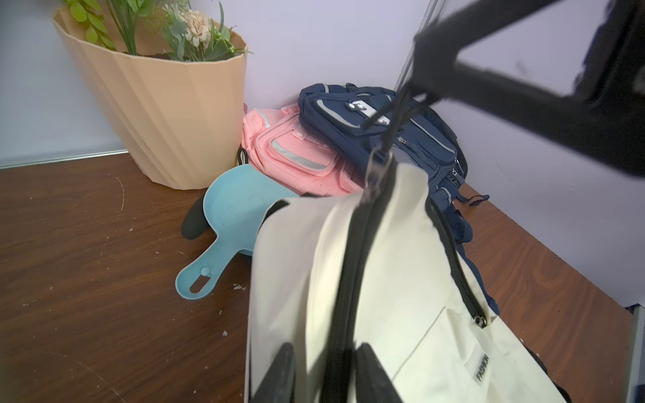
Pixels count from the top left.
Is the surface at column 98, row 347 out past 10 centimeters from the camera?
Yes.
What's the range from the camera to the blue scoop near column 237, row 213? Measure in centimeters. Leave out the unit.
31.7
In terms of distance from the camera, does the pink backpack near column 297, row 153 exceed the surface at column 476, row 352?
Yes.
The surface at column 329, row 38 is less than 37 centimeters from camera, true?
No.
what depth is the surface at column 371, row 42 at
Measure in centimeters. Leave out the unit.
55.0
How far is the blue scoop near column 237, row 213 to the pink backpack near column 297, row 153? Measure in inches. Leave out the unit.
5.5
